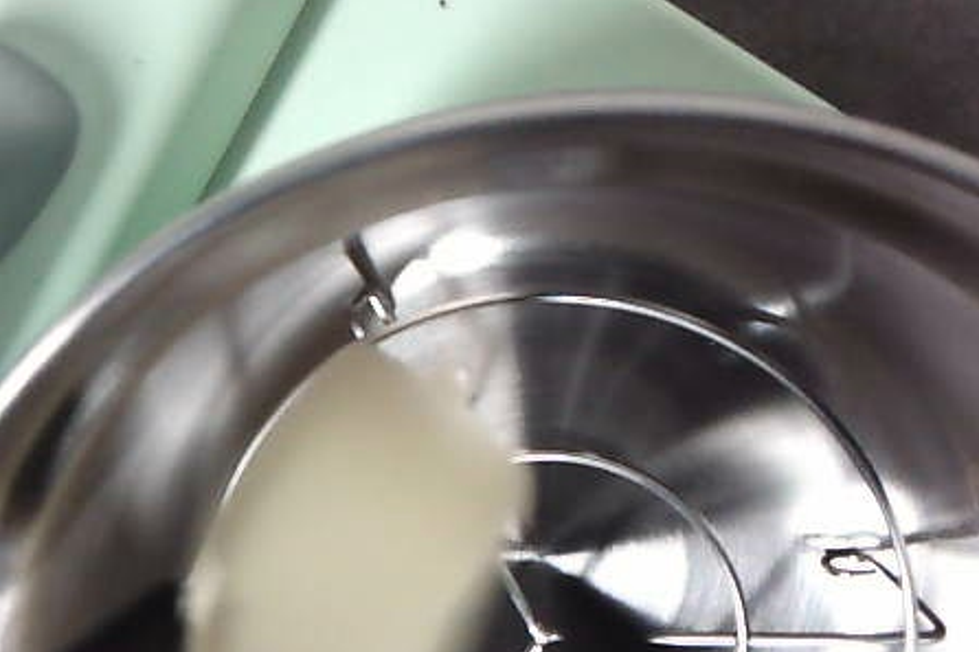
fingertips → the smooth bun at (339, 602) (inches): 0.5
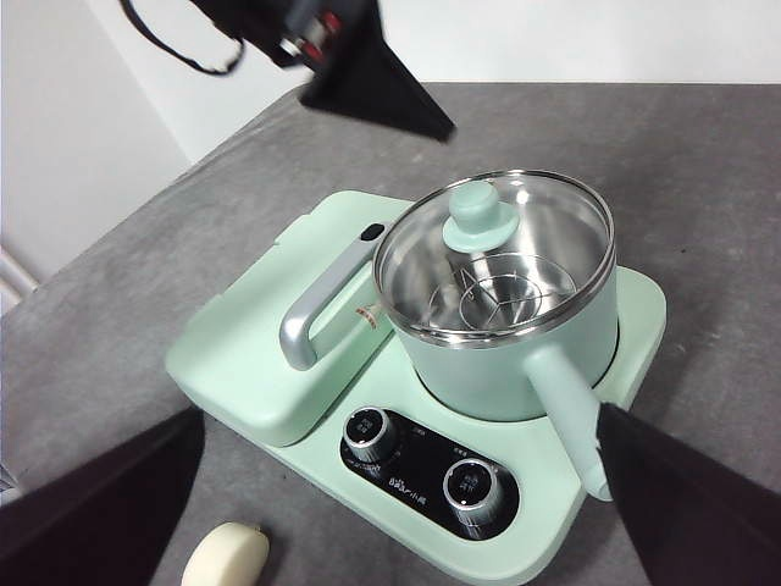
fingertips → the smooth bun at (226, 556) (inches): 12.5
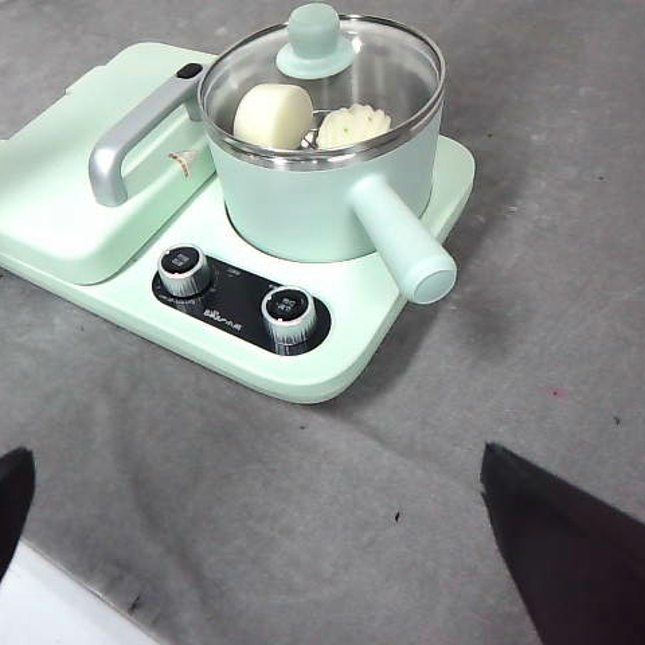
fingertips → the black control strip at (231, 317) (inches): 10.8
